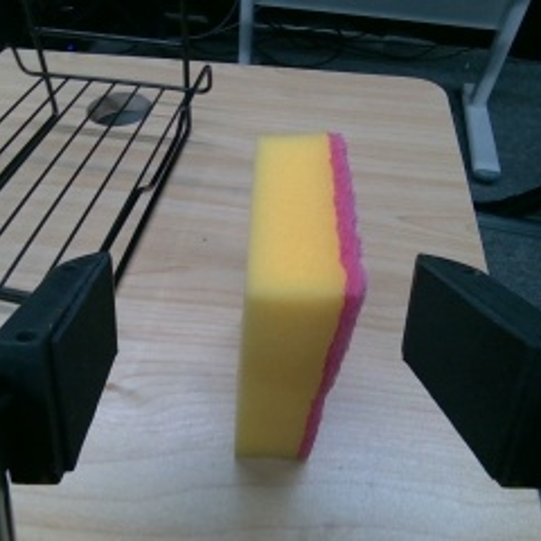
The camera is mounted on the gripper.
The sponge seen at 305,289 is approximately 2.8 centimetres in width.
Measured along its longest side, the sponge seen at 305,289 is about 12.1 centimetres.
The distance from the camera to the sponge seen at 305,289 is 11.9 centimetres.
